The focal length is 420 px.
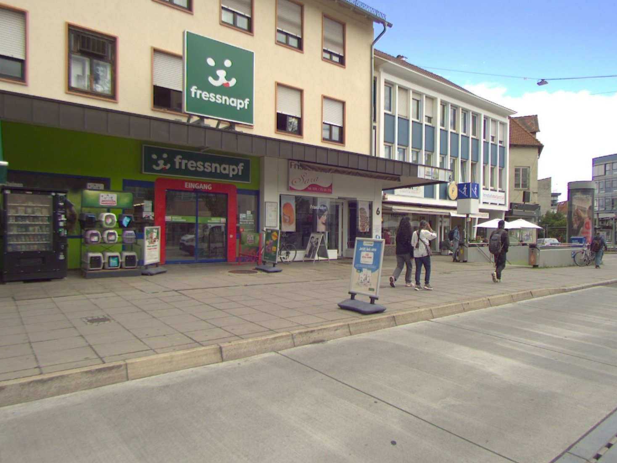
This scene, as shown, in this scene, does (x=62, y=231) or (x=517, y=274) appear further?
(x=517, y=274)

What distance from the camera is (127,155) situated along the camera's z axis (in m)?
11.6

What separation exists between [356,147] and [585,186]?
54.6ft

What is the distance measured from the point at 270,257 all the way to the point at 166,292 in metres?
4.37

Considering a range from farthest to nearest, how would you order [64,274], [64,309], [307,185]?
[307,185]
[64,274]
[64,309]

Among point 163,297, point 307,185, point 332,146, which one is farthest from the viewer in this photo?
point 307,185

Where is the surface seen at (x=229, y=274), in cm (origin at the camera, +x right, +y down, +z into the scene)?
(-204, 107, 1086)

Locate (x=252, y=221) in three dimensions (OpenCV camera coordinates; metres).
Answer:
(-1.85, -0.32, 13.97)

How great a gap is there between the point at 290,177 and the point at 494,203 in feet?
64.5

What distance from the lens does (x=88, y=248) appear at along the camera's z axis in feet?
36.3

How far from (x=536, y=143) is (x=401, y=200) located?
1758 cm

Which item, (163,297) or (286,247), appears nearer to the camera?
(163,297)

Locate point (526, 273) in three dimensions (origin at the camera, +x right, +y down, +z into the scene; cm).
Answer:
(738, 135, 1393)

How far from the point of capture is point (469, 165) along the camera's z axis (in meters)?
27.2

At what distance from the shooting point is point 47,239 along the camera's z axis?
30.0 ft

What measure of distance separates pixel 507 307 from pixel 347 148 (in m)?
10.0

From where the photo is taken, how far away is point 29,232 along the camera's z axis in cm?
896

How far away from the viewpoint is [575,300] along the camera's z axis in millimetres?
9106

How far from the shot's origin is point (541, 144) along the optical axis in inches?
1349

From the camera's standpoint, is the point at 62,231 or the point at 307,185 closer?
the point at 62,231

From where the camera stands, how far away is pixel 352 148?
16.8 metres

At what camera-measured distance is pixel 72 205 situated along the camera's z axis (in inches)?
425

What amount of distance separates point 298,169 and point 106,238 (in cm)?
671
